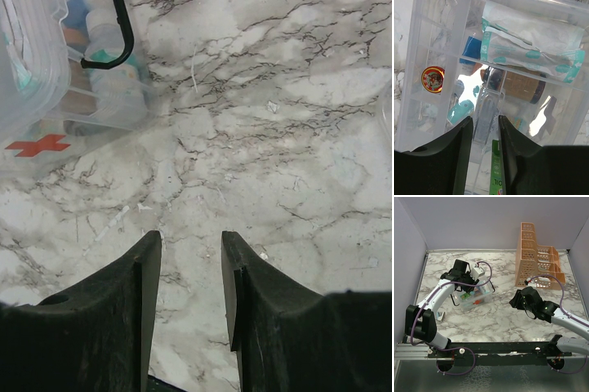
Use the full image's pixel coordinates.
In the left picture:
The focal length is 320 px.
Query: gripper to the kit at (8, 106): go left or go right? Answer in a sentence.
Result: The kit at (8, 106) is positioned to the gripper's left.
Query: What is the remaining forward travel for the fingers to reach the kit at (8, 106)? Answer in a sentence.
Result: Ignoring sideways offset, the kit at (8, 106) is ahead of the fingertips along the tool axis by 4.1 in.
